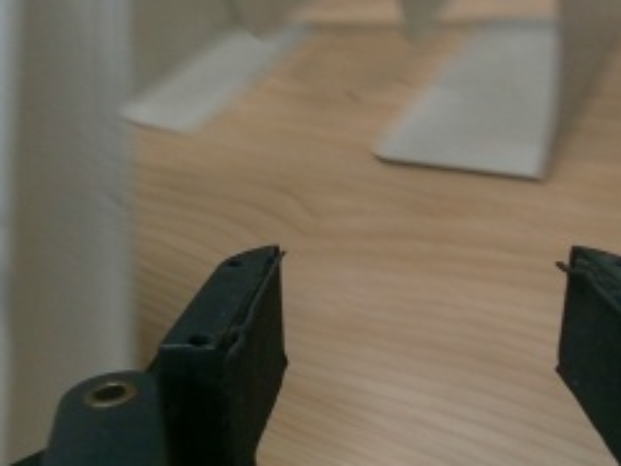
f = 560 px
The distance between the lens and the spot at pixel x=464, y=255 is 8.0 inches.
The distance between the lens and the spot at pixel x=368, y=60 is 13.5 inches.
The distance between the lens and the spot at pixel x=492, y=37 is 12.0 inches.
